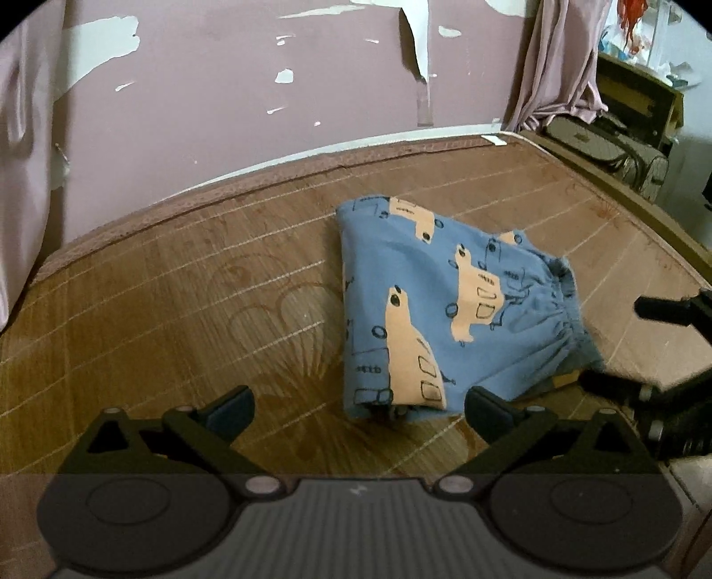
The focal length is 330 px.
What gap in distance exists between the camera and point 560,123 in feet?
2.093

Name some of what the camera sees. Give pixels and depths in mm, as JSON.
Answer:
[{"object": "brown woven mat", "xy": [178, 285], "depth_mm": 262}, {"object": "patterned bag", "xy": [610, 147], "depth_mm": 547}, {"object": "mauve wall", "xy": [249, 89], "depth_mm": 357}, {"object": "folded blue pants", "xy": [450, 307], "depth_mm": 222}]

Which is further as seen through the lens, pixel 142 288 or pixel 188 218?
pixel 188 218

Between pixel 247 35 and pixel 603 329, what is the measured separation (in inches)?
21.09

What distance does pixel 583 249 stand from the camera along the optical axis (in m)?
0.367

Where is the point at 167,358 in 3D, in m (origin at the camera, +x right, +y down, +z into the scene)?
(-0.142, 0.037, 0.215)

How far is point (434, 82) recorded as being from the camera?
1.676 ft

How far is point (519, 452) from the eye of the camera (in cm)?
6.7

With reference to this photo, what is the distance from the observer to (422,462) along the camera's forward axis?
183mm

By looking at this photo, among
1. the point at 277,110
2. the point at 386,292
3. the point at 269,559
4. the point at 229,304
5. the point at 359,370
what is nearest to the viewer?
the point at 269,559

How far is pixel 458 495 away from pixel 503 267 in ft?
0.783

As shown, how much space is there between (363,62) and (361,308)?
43.8 cm

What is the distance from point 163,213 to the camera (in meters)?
0.331

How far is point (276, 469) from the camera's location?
0.572ft

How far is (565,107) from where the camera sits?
0.619 meters

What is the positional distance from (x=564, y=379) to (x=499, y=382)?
65 millimetres

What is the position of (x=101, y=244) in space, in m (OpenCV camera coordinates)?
(-0.296, -0.073, 0.290)

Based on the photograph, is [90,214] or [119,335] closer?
[119,335]
